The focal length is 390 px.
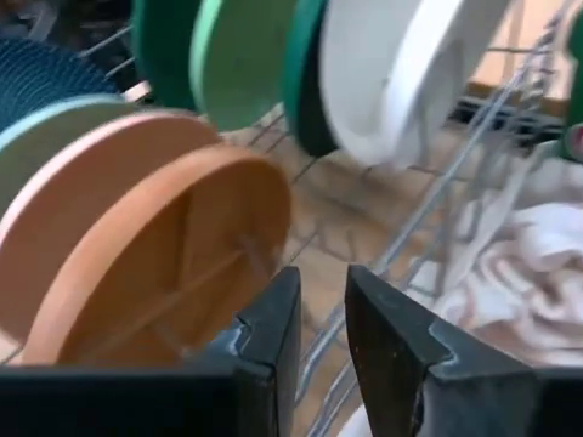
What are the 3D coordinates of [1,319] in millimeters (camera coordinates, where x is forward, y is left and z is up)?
(191, 143, -50)

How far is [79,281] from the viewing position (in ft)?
0.53

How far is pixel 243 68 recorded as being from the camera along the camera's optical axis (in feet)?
1.35

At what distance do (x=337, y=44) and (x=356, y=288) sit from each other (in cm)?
23.4

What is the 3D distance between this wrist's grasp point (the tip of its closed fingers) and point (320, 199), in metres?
0.36

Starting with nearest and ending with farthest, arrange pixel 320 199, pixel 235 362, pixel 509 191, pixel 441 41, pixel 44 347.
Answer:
1. pixel 235 362
2. pixel 44 347
3. pixel 441 41
4. pixel 509 191
5. pixel 320 199

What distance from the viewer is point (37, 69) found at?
1.147 feet

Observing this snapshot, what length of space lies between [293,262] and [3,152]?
0.850ft

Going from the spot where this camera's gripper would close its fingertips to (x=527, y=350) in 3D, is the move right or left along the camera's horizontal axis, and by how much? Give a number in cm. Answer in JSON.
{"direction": "right", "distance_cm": 15.6}

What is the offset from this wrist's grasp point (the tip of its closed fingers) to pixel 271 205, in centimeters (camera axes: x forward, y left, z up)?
(13.7, 2.2, 2.6)

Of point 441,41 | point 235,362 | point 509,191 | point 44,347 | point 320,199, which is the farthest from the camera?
point 320,199

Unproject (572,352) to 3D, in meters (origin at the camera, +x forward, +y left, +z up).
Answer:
(0.268, -0.192, -0.092)

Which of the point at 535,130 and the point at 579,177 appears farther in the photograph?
the point at 535,130

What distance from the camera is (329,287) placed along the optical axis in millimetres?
375

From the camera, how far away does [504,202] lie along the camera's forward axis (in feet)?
1.14

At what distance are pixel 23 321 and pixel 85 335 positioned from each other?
2.03 inches

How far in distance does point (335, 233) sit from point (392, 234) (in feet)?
0.20

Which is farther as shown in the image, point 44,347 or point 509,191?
point 509,191

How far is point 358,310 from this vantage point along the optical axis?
8.8 cm

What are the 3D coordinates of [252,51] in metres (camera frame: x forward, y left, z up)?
(0.405, 0.041, 0.172)

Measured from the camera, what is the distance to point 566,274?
28.1 centimetres

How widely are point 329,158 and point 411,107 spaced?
24.6 cm

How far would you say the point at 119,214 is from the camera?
0.17 metres

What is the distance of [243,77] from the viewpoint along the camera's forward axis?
1.379 feet

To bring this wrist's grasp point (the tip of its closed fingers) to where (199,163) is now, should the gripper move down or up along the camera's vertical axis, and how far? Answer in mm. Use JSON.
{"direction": "up", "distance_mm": 45}

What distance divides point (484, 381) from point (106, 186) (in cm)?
20.7

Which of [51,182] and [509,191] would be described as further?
[509,191]
